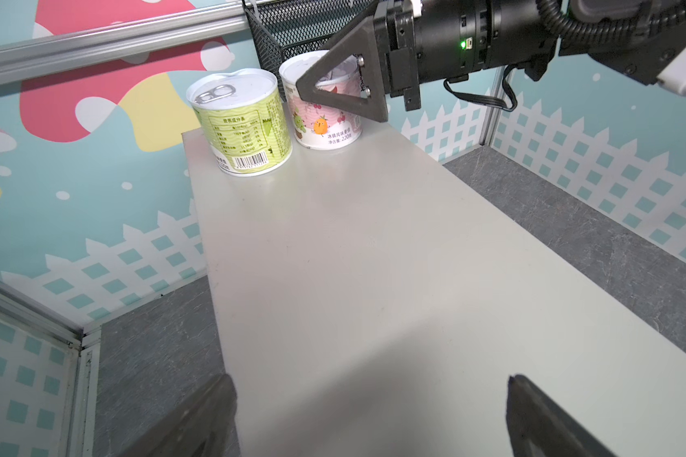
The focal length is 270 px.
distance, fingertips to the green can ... 214 millimetres
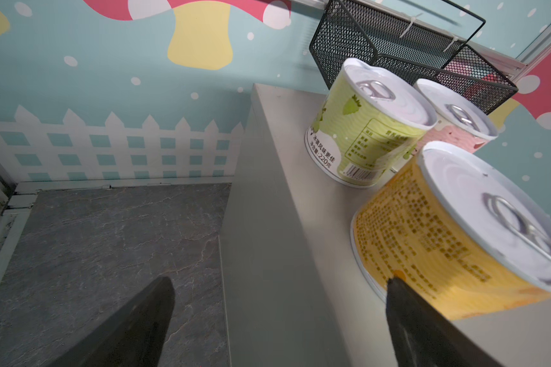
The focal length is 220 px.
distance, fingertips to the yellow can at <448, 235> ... 77 millimetres
